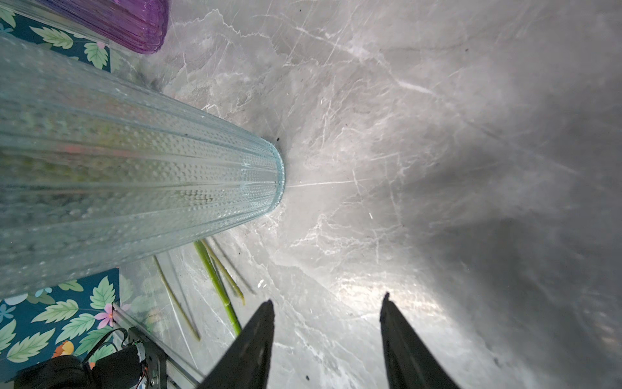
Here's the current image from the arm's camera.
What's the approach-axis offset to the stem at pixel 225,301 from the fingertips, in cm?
approximately 10.2 cm

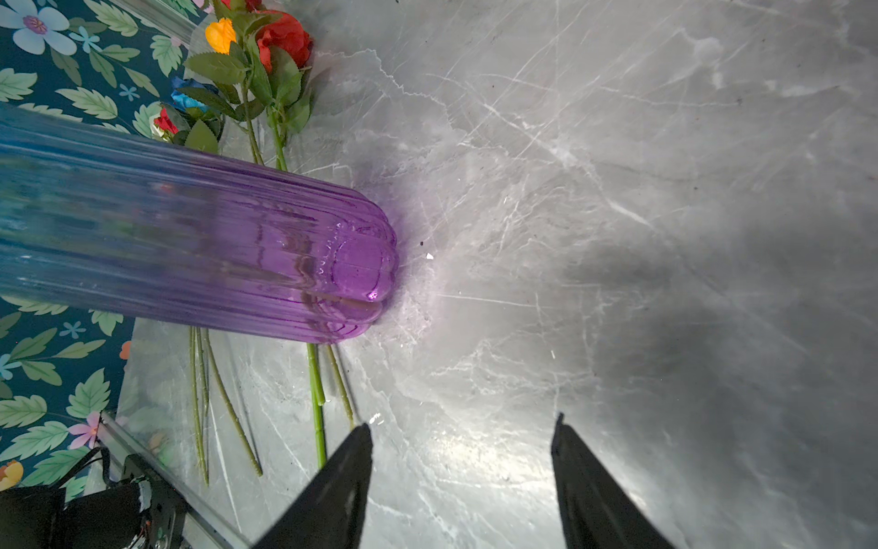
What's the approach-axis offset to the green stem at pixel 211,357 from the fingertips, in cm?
approximately 21.7 cm

